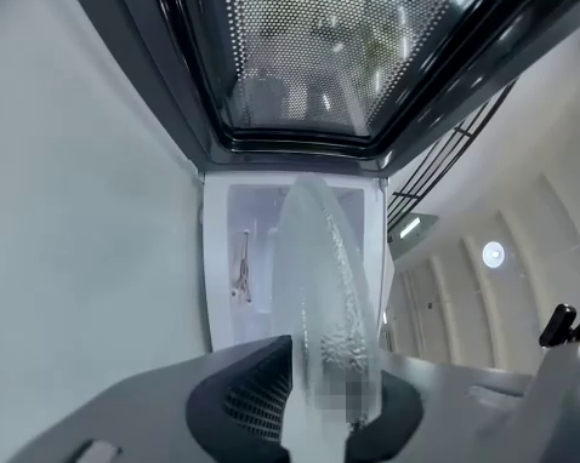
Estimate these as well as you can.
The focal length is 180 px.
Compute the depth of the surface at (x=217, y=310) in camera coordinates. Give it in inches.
Maybe 8.6 in.
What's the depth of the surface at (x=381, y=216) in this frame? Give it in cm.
22.7 cm.
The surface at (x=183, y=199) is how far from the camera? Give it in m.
I'd say 0.196 m.
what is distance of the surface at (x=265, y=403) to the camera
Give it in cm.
About 6.9 cm.
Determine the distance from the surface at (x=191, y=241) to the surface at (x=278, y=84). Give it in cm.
About 19.0 cm.
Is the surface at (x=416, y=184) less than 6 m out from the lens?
Yes
